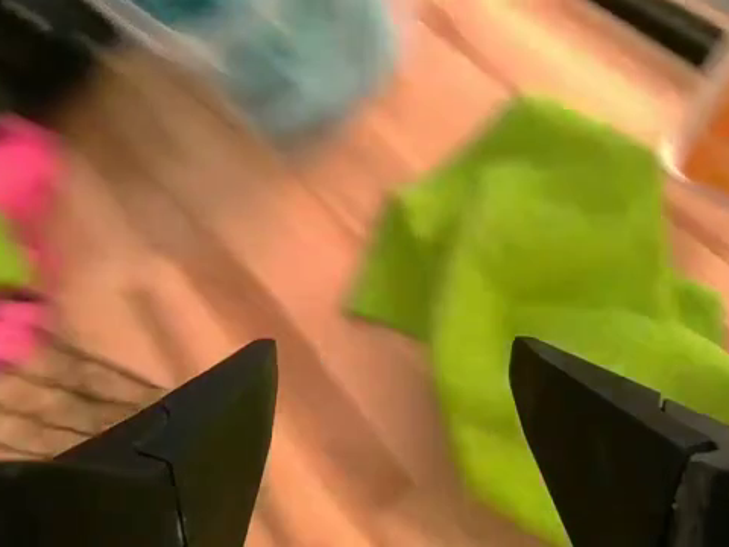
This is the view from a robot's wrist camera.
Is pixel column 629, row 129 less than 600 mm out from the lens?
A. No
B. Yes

B.

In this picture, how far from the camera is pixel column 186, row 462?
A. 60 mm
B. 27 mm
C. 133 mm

A.

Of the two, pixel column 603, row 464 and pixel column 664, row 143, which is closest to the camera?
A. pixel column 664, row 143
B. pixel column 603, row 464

B.

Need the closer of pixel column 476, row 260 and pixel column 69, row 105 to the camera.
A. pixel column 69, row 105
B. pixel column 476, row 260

B.

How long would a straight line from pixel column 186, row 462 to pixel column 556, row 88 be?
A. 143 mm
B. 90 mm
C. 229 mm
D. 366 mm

D.

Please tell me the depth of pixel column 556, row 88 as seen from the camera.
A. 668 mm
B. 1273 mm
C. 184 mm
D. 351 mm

D.

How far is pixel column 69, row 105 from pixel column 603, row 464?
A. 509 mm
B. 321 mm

A.

